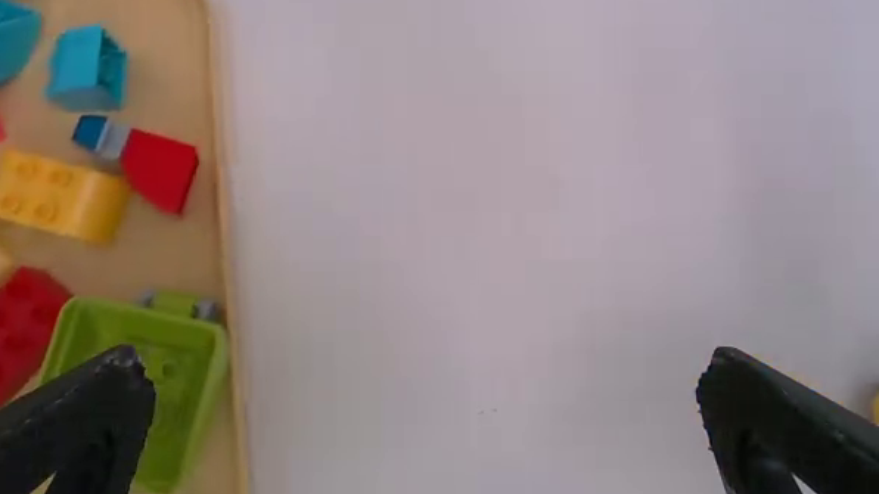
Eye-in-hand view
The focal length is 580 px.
> Is the gripper positioned right of where the yellow block seen at [44, 193] is?
yes
> In this photo, with respect to the green hollow block seen at [182, 350], does the yellow block seen at [44, 193] appear left or right?
left
> Does pushing the gripper 0.1 m ahead make its fingertips overshoot the yellow block seen at [44, 193]?
no
> Assess: does a 0.3 m forward motion of the gripper take the fingertips past the green hollow block seen at [182, 350]?
yes
> For moving the yellow block seen at [44, 193] to the green hollow block seen at [182, 350], state the direction in the image: up or down.
down
